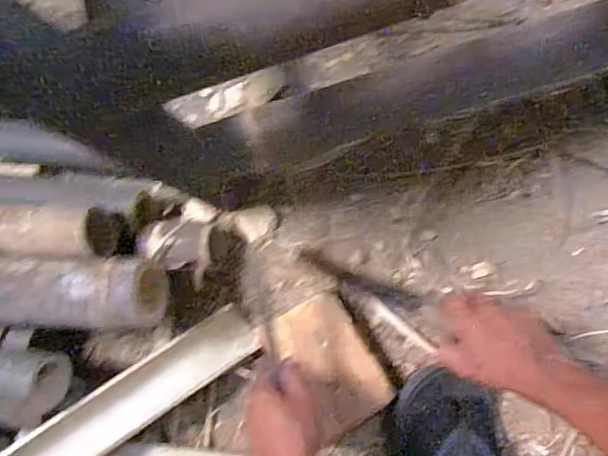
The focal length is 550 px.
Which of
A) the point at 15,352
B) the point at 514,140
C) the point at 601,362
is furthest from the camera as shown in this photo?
the point at 15,352

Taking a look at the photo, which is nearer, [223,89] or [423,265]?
[423,265]

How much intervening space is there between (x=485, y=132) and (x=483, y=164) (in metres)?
0.04

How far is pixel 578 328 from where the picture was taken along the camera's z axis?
0.63 meters

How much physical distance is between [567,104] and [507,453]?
42.4 centimetres

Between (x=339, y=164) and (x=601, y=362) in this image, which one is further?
(x=339, y=164)

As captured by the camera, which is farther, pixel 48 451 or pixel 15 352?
pixel 15 352

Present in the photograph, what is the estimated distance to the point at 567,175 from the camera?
65.3cm

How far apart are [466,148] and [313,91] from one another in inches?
8.60

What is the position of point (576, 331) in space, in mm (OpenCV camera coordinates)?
(328, 124, 629)

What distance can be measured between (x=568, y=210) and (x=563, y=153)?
7.0 cm

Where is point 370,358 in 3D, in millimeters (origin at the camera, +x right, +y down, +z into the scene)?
(84, 161, 663)

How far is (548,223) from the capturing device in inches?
25.81

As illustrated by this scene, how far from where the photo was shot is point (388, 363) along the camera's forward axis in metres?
0.69

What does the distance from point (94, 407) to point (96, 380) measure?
0.06 meters

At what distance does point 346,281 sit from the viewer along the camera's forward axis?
71.3 cm

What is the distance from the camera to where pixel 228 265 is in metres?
0.75

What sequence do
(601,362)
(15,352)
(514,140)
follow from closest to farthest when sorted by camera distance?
1. (601,362)
2. (514,140)
3. (15,352)

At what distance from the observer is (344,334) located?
2.199 feet

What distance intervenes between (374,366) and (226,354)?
210 millimetres

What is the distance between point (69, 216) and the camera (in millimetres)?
752

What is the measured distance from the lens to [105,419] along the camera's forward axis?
70.9 cm

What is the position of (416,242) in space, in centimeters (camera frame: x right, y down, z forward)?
(14.4, 1.9, 68.9)
